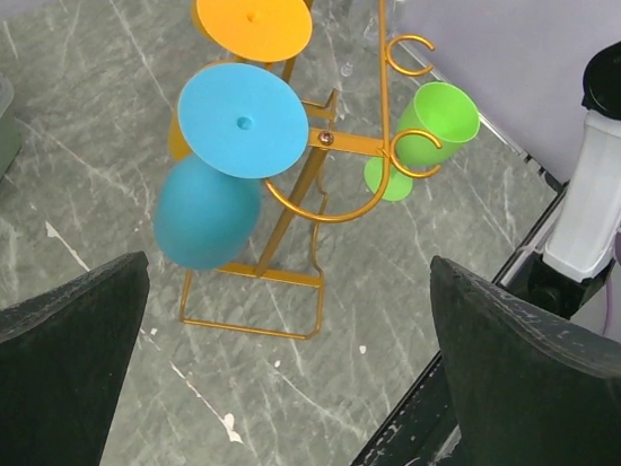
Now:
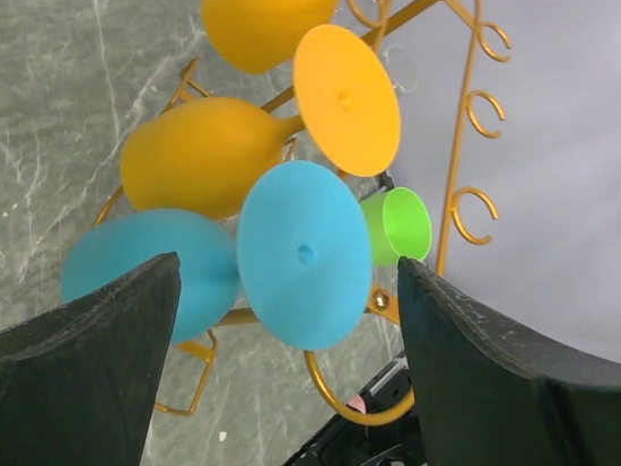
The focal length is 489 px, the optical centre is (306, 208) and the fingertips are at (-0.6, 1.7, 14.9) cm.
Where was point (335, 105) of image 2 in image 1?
[246, 24]
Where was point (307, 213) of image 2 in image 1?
[237, 98]
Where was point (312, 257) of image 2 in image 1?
[251, 123]
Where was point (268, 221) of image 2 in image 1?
[203, 114]
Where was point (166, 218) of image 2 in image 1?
[183, 170]
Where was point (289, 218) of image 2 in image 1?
[220, 105]
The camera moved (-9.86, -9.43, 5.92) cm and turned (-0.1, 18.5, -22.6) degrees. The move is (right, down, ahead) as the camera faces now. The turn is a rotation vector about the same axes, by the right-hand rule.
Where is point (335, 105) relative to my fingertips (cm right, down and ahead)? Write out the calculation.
Match in image 1: (246, 24)
Lens distortion: small
With the camera's turn undone = (246, 24) rotated by (0.1, -18.5, 22.6) degrees = (163, -32)
Shift in x = 163 - 335 = -172 px
Pixels from centre = 163 - 306 = -143 px
Depth = (focal length · move right - pixels from centre · move ahead) / shift = (489 · (-9.86) - (-143) · 5.92) / (-172) = (-4821.54 - (-846.56)) / (-172) = -3974.98 / (-172) = 23.1 cm
Right of the camera = (x - centre x) · depth / focal length = (335 - 306) · 23.1 / 489 = 1.4 cm
Down from the camera = (y - centre y) · depth / focal length = (105 - 208) · 23.1 / 489 = -4.9 cm
From the fingertips = (right, down, depth) - fingertips = (1.4, -4.9, 23.1) - (-0.6, 1.7, 14.9) = (2.0, -6.6, 8.2) cm
Would closing now pinch that exact spot? no
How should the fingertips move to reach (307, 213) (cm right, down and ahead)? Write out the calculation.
Match in image 1: (237, 98)
Lens distortion: small
With the camera's turn undone = (237, 98) rotated by (0.1, -18.5, 22.6) degrees = (121, 35)
Shift in x = 121 - 307 = -186 px
Pixels from centre = 121 - 306 = -185 px
Depth = (focal length · move right - pixels from centre · move ahead) / shift = (489 · (-9.86) - (-185) · 5.92) / (-186) = (-4821.54 - (-1095.2)) / (-186) = -3726.34 / (-186) = 20.0 cm
Right of the camera = (x - centre x) · depth / focal length = (307 - 306) · 20.0 / 489 = 0.0 cm
Down from the camera = (y - centre y) · depth / focal length = (213 - 208) · 20.0 / 489 = 0.2 cm
From the fingertips = (right, down, depth) - fingertips = (0.0, 0.2, 20.0) - (-0.6, 1.7, 14.9) = (0.6, -1.5, 5.1) cm
Would closing now pinch that exact spot? no
